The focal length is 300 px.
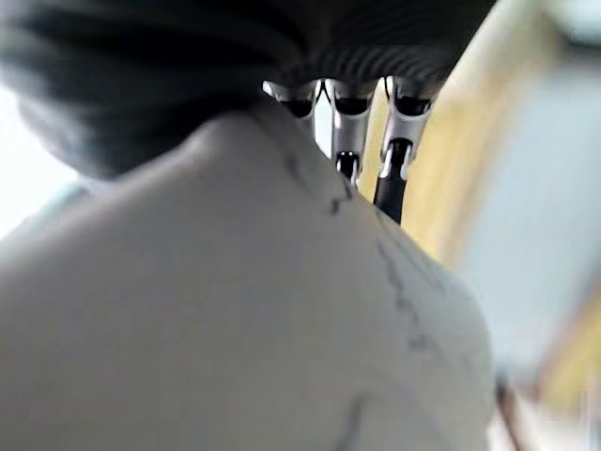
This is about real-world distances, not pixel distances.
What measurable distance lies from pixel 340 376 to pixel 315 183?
0.155 ft

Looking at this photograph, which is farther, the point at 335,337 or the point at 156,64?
the point at 335,337

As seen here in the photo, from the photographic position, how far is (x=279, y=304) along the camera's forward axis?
6.7cm

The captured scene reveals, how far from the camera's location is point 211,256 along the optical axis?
6.2cm

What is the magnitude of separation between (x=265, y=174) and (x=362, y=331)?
4.5 cm

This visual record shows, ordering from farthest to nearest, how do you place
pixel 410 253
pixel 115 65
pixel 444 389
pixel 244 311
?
1. pixel 410 253
2. pixel 444 389
3. pixel 244 311
4. pixel 115 65

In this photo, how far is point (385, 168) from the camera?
148mm

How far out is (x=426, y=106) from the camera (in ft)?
0.363

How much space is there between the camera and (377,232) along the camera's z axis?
0.329 ft

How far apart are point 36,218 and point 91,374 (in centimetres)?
2.9

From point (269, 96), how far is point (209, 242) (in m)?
0.034

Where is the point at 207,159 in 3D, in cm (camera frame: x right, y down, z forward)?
(-1.7, -1.8, 6.5)

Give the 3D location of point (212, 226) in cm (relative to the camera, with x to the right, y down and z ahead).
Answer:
(-1.5, -0.3, 6.3)

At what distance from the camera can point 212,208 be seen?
0.065 meters

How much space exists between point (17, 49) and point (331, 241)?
0.070 meters

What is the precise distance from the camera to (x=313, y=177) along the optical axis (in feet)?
0.259

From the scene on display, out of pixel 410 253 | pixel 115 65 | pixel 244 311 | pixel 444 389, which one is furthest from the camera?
pixel 410 253

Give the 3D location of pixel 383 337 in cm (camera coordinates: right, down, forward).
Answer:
(2.5, 2.5, 7.5)

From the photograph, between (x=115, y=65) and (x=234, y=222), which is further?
(x=234, y=222)

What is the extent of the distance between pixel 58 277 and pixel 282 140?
0.050m

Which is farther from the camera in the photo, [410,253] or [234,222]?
[410,253]

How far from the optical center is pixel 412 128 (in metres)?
0.126

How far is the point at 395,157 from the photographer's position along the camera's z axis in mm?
143
